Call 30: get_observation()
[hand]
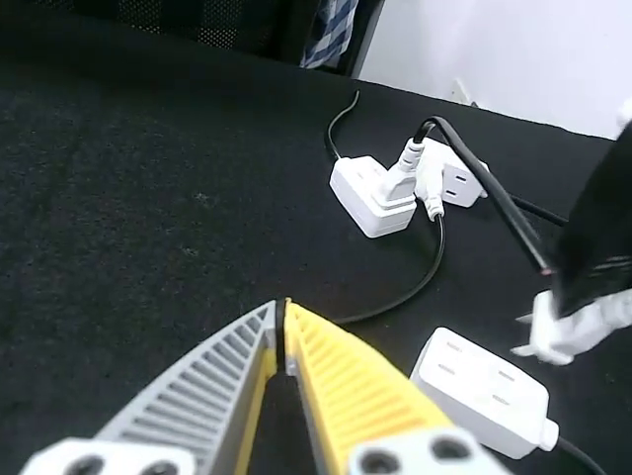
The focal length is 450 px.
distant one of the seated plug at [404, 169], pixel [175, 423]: the seated plug at [404, 169]
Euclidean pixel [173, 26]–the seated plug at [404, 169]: 32.1 cm
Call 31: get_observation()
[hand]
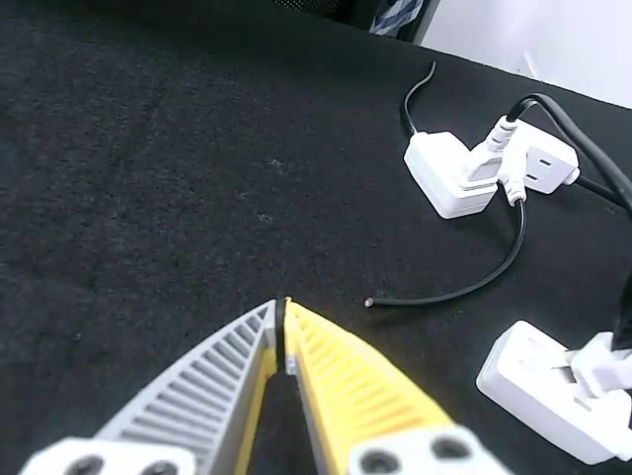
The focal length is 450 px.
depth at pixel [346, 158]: 24.9 cm
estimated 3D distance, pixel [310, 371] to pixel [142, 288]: 8.9 cm
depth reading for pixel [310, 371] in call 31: 10.7 cm
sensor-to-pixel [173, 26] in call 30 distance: 43.5 cm
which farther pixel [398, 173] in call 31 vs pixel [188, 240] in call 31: pixel [398, 173] in call 31
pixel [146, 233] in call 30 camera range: 20.9 cm
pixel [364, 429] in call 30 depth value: 8.2 cm
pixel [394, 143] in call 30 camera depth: 32.8 cm
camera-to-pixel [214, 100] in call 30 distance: 30.6 cm
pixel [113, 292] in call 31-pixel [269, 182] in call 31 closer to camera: pixel [113, 292] in call 31
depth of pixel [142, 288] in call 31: 16.9 cm
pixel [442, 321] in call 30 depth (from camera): 21.8 cm
